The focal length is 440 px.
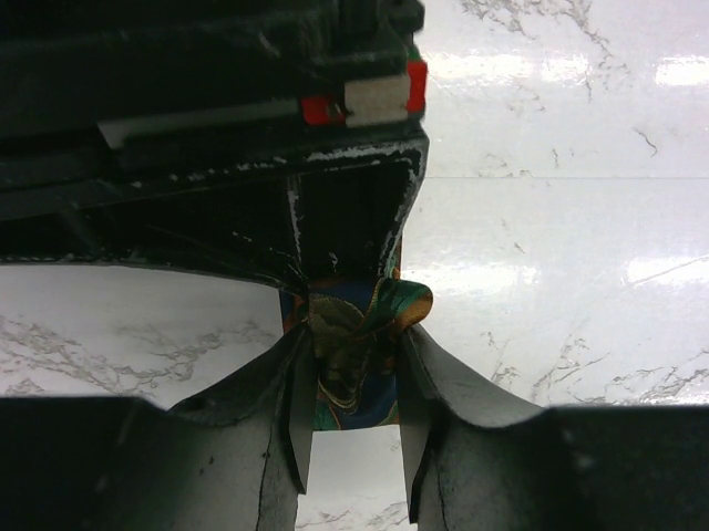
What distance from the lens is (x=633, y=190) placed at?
0.164 metres

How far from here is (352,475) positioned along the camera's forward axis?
18.3 cm

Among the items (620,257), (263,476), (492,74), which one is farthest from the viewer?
(620,257)

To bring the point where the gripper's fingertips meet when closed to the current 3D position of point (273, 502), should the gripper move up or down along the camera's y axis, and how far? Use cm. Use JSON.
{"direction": "down", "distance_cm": 2.2}

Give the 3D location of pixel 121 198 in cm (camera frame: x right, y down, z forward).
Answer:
(-3.8, -1.1, 6.8)

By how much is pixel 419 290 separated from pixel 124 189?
82 millimetres

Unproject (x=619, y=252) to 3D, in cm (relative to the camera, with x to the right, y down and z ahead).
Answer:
(10.2, -0.6, 17.0)

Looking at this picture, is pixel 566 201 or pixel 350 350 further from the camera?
pixel 566 201

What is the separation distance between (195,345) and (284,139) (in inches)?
4.69

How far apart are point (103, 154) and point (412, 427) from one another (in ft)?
0.263

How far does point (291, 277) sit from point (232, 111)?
6.3cm

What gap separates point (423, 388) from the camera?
0.276 ft

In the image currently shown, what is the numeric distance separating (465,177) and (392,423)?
0.090m

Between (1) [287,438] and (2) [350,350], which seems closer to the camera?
(1) [287,438]

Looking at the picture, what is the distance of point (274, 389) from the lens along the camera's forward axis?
0.083 meters

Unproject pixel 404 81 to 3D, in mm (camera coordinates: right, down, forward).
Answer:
(6, -27, 62)

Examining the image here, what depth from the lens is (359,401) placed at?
0.135 meters

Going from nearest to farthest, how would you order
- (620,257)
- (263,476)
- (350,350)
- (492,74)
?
(263,476) < (350,350) < (492,74) < (620,257)

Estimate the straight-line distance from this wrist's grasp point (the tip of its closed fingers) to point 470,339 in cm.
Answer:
5.2

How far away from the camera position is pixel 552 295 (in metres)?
0.172

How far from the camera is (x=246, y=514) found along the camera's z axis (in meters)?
0.065

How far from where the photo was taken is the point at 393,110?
0.066 metres

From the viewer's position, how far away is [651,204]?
16.6 cm

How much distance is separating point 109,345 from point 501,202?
0.154 metres

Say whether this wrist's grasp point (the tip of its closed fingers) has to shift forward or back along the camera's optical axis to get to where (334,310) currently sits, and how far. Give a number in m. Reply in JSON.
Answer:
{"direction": "back", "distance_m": 0.026}

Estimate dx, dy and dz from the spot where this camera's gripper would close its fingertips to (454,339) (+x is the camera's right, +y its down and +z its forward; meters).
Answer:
(0.039, 0.010, 0.023)
